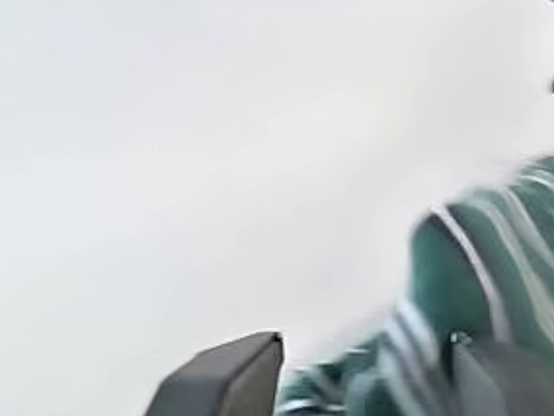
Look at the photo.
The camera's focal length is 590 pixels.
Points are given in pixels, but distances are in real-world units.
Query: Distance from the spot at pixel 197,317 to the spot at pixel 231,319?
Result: About 9 millimetres.
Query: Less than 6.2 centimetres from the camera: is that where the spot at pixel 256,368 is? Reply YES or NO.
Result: NO.
